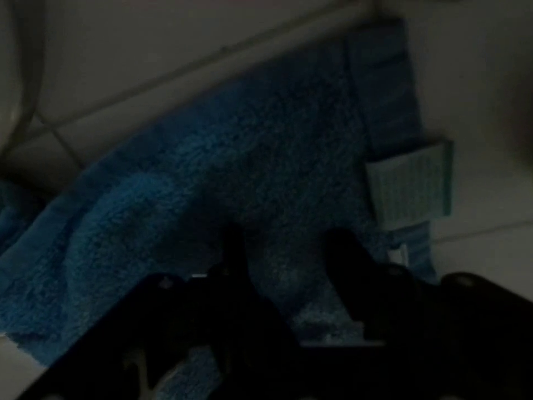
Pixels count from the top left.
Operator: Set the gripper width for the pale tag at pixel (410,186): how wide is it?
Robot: about 2.7 cm
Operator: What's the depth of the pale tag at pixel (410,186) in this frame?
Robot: about 14.3 cm
